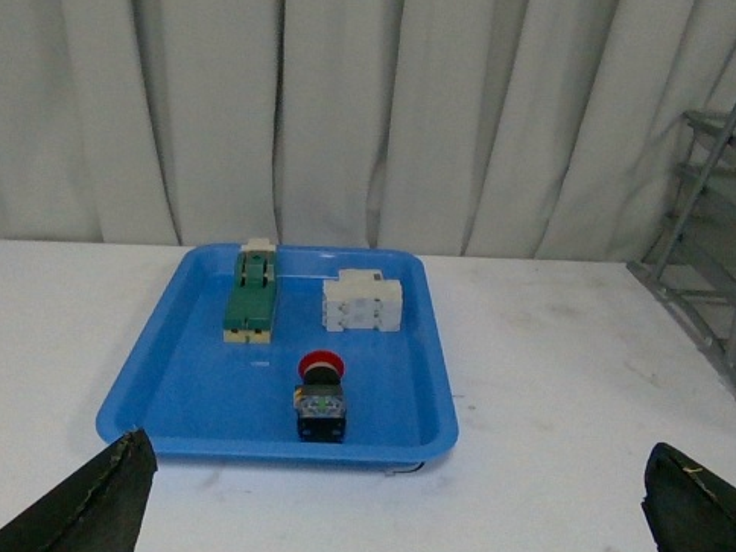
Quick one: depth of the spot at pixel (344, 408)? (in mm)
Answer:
448 millimeters.
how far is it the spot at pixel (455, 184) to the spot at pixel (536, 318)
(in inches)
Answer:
6.9 inches.
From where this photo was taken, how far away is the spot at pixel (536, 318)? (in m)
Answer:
0.640 meters.
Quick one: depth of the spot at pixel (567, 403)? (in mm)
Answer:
520 millimeters.
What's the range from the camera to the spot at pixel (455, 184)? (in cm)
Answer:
69.6 centimeters.
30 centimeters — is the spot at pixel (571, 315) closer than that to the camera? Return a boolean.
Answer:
False
